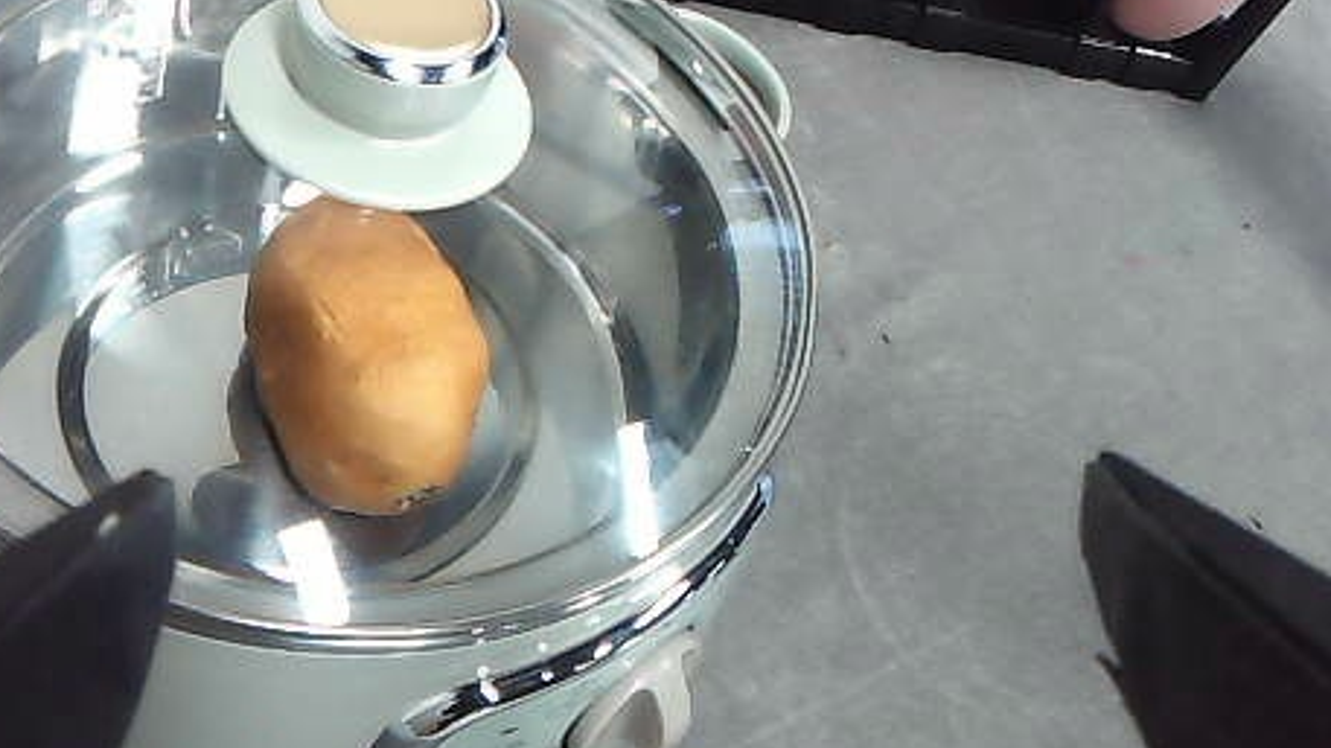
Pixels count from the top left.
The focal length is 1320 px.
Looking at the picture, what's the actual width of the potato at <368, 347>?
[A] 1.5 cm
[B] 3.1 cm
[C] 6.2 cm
[C] 6.2 cm

